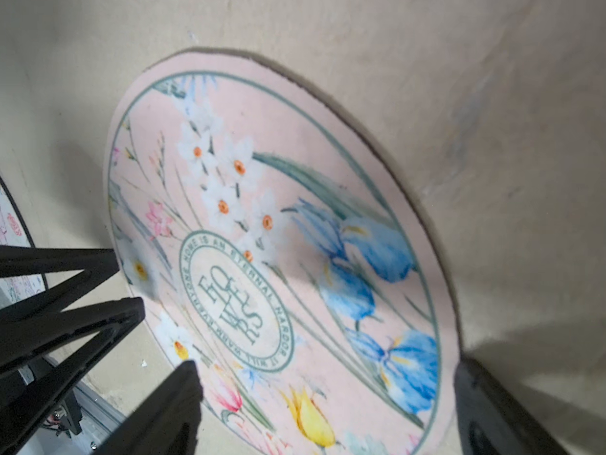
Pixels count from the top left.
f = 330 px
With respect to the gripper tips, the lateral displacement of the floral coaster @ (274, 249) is 2.0 cm left.
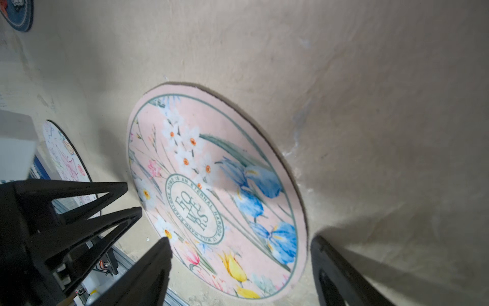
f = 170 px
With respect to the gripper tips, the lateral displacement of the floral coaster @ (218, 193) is 1.8 cm left.
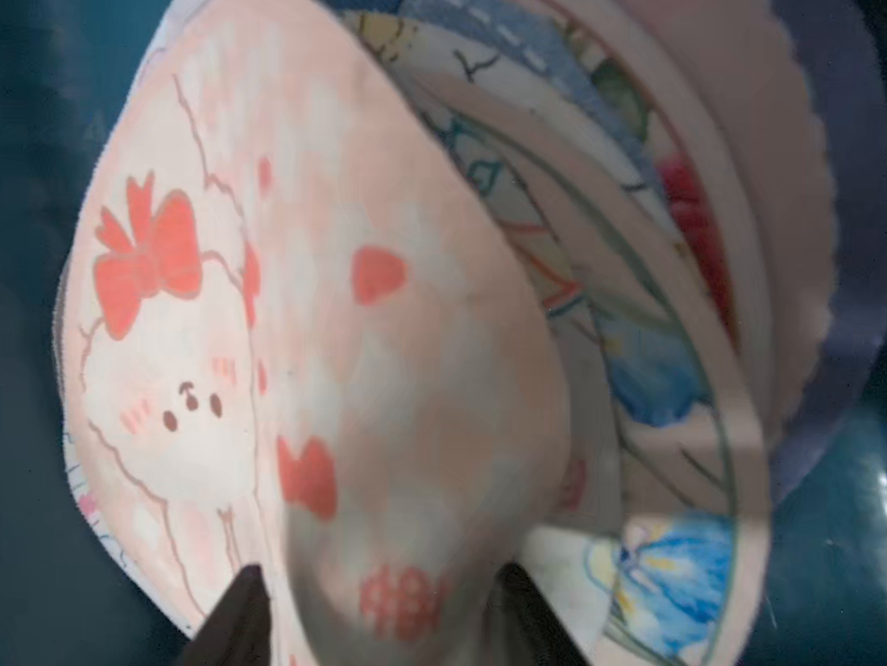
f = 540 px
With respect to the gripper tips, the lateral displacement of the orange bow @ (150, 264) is 6.2 cm left.
